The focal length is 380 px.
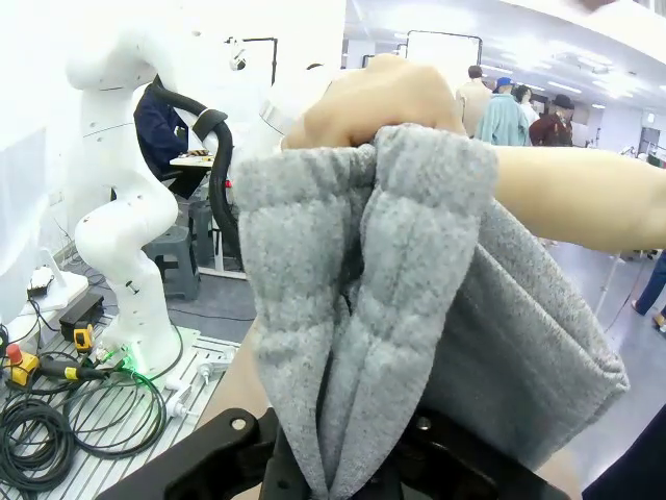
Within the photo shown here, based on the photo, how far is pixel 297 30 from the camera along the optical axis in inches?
138.01

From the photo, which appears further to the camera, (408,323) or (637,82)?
(637,82)

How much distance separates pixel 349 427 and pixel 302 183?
5.0 cm

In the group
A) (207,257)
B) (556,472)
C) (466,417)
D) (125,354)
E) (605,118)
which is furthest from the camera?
(605,118)

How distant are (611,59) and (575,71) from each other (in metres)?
1.084

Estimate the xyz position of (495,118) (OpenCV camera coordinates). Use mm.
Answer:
(1616, -1394, 3348)

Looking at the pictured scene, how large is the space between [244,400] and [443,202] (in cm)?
58.0

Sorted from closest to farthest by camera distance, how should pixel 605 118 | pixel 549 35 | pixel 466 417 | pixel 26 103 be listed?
pixel 466 417 → pixel 26 103 → pixel 549 35 → pixel 605 118

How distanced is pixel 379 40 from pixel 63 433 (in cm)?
680.2

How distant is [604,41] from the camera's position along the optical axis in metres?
3.099

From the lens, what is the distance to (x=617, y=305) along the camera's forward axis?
259.4cm

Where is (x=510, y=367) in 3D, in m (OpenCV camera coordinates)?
(0.045, 0.027, 0.085)

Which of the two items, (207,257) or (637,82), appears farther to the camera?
(637,82)

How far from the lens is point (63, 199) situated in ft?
8.150

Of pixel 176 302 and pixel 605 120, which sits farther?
pixel 605 120

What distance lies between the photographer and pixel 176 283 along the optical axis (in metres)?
2.581

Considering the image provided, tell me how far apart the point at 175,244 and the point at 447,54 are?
3.739 metres

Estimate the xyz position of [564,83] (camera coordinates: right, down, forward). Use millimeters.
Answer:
(3737, -2820, 4841)

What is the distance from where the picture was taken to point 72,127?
7.784 feet

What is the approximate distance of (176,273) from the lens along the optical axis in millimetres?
2543

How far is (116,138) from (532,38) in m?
5.303

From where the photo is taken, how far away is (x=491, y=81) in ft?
12.329

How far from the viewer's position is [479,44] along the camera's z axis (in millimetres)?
3800
